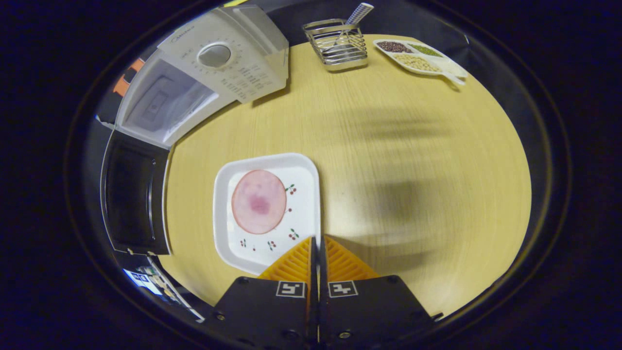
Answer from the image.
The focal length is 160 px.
The range from the camera to point column 374, row 83 is 0.161 m.
The estimated depth of point column 188, row 151 from the camera is 0.269 m.
Of point column 377, row 214 and point column 388, row 76, the camera is farther from point column 388, row 76.
The distance separating point column 332, row 232 and point column 387, row 262 is roughly 0.069 m.
Of point column 387, row 262 and point column 359, row 132, the one with the larger depth is point column 359, row 132.
From the lens, point column 332, row 232 is about 0.145 m away.
The 3D distance between point column 374, row 83 and point column 188, row 151 comes to 0.394 m.
The segment joining point column 359, row 132 and point column 377, row 214 has a length of 0.098 m.
